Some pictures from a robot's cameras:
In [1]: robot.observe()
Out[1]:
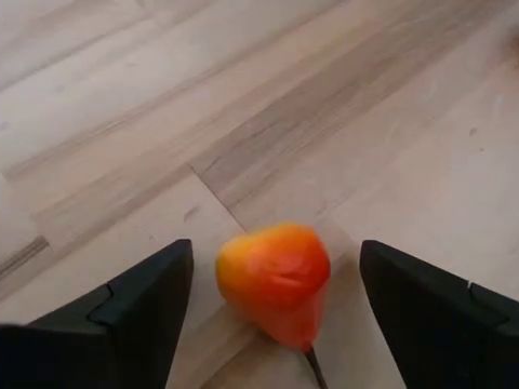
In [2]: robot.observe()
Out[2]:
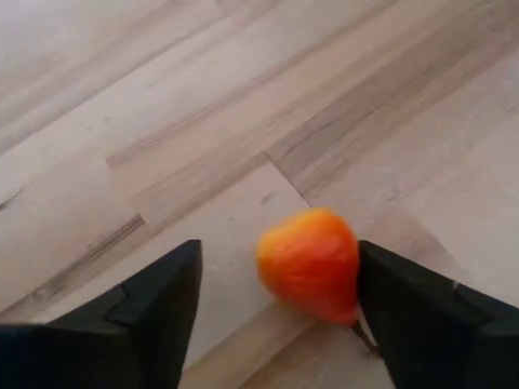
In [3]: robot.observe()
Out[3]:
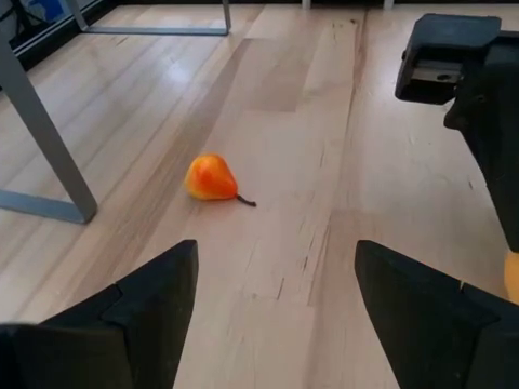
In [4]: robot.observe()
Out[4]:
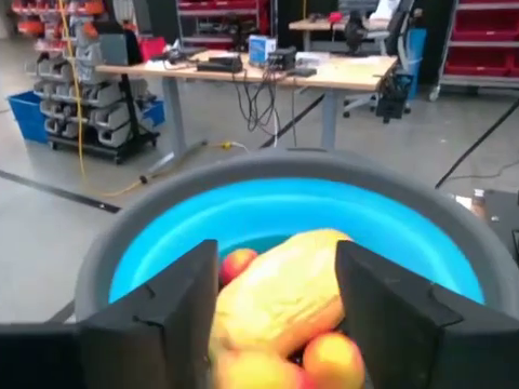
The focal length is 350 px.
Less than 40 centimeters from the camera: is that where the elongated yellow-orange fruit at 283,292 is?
Yes.
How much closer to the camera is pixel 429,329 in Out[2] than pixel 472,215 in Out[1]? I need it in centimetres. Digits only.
5.9
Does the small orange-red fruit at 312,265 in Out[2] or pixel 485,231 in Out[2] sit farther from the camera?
pixel 485,231 in Out[2]
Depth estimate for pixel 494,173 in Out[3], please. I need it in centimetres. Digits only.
17.0
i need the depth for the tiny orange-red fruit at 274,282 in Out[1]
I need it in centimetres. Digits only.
8.7
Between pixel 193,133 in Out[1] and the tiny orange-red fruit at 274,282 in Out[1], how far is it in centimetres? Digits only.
6.7
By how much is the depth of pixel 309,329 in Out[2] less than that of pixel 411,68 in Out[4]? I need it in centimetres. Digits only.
333.0
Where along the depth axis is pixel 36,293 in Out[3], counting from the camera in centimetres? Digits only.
20.5
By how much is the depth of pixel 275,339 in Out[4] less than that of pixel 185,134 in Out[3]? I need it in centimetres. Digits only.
13.5
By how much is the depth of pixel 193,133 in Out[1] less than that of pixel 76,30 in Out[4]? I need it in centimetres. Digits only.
222.9
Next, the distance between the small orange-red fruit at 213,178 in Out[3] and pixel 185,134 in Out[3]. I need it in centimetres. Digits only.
9.0
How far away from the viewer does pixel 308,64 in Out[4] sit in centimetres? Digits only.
196.6
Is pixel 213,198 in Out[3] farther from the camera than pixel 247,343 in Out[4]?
Yes.
